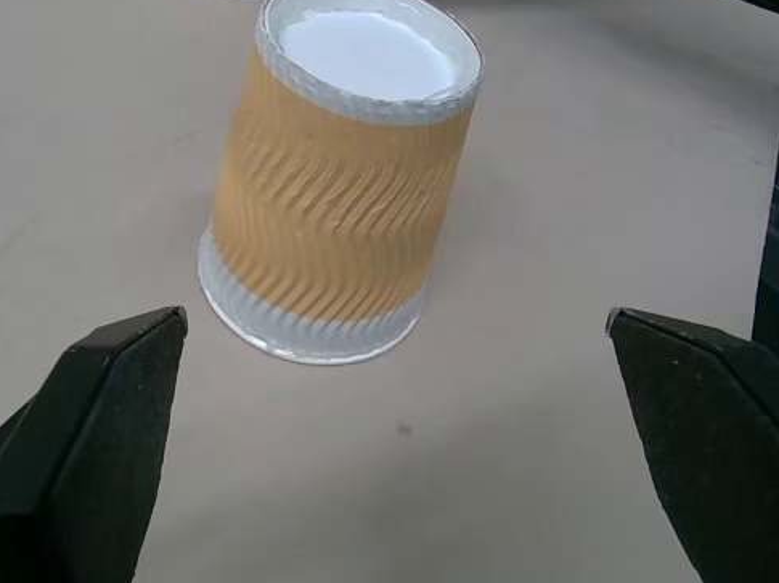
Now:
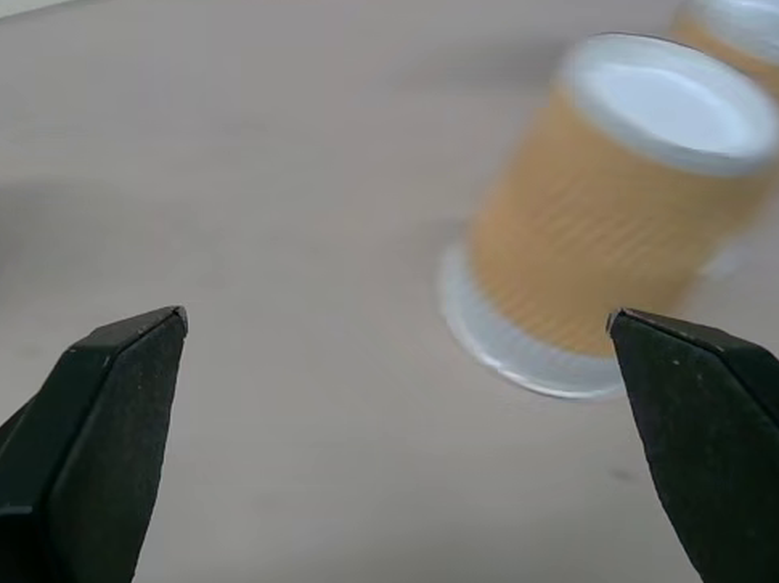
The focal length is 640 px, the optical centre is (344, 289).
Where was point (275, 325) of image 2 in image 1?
[12, 353]
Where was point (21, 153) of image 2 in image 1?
out of view
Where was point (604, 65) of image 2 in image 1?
[301, 17]
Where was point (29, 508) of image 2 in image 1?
on the gripper
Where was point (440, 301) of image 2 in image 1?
[202, 287]
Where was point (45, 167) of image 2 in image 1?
out of view
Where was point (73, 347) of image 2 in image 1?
on the gripper
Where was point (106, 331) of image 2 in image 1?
on the gripper
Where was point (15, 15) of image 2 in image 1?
out of view
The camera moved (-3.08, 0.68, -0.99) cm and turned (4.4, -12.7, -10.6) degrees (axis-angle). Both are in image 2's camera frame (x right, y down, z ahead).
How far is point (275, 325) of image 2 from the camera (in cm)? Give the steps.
Match in image 1: (12, 353)
Lens distortion: small
With the camera's turn undone = (12, 353) rotated by (-4.4, 12.7, 10.6) degrees = (164, 350)
Shift in x = 164 - 275 = -111 px
Pixels from centre = 164 - 344 = -180 px
Depth = (focal length · move right - pixels from centre · move ahead) / shift = (640 · (-3.08) - (-180) · (-0.99)) / (-111) = (-1971.2 - 178.2) / (-111) = -2149.4 / (-111) = 19.4 cm
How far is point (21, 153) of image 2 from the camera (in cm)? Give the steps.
Match in image 1: out of view, so can't triangulate
Estimated depth ≈ 22.3 cm
